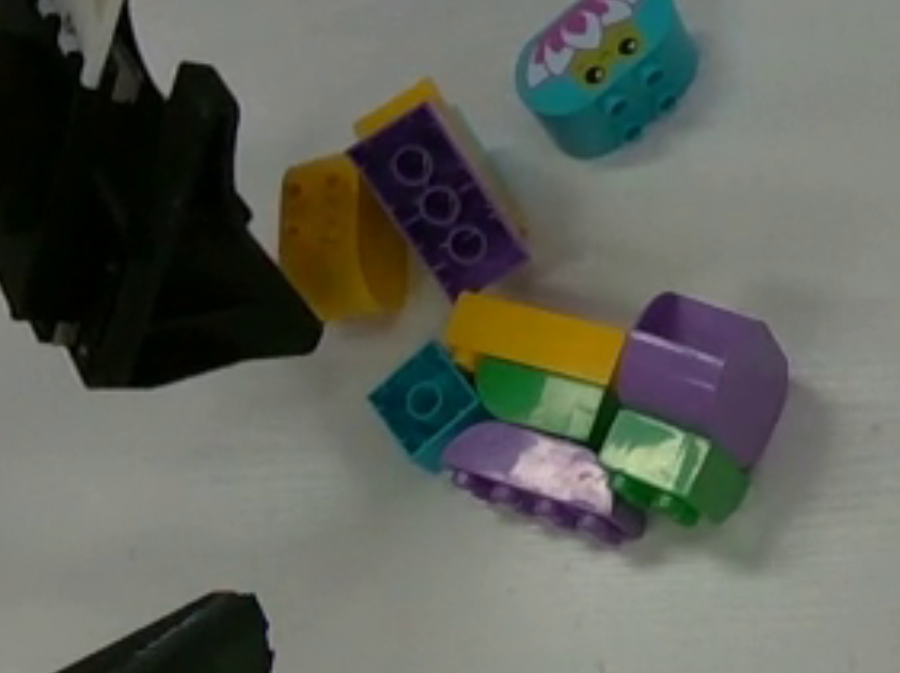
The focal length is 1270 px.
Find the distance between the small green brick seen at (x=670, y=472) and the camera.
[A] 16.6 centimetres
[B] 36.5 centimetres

[B] 36.5 centimetres

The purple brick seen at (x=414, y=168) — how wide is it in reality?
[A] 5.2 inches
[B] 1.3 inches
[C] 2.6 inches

[B] 1.3 inches

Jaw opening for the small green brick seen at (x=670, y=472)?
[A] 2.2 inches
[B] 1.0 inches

[B] 1.0 inches

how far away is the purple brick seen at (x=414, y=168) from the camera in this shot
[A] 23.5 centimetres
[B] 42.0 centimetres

[B] 42.0 centimetres

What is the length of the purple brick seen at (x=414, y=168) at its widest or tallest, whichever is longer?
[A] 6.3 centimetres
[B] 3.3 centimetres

[A] 6.3 centimetres

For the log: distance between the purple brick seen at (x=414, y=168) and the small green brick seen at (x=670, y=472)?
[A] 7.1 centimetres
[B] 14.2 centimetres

[B] 14.2 centimetres

